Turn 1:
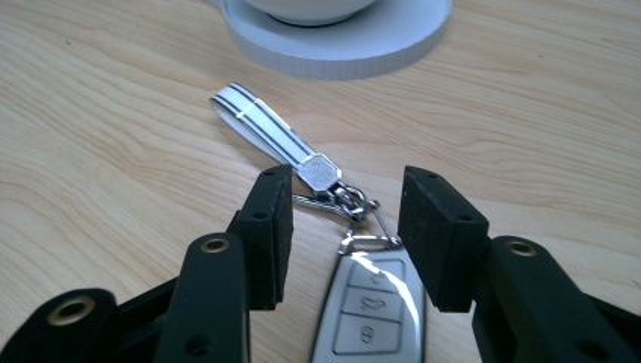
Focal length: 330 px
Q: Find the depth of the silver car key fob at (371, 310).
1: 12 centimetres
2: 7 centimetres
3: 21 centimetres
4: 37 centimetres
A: 1
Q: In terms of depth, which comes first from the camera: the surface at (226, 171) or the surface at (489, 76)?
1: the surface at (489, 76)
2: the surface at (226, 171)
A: 2
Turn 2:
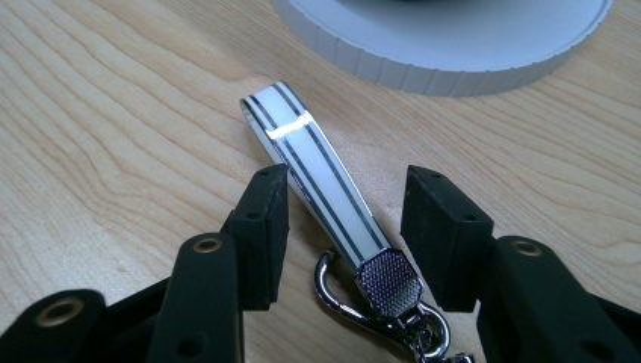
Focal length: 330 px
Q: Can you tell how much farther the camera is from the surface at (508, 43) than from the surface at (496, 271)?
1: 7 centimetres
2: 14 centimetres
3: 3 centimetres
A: 1
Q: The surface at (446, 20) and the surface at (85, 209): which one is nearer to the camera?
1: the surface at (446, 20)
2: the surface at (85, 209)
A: 2
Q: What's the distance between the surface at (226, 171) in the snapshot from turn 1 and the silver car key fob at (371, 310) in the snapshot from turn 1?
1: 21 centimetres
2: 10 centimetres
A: 2
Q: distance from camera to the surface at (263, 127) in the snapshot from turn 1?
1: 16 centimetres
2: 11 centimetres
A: 1
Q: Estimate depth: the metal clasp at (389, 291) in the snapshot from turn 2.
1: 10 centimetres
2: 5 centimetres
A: 1
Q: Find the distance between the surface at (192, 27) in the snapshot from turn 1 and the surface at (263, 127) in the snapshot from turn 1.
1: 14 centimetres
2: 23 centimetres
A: 1
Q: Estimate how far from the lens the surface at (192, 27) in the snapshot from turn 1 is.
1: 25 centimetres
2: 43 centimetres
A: 1
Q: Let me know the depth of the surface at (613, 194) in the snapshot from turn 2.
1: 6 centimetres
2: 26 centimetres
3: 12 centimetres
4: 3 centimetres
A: 3
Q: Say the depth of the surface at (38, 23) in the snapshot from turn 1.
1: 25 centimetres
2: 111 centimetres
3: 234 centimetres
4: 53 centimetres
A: 1
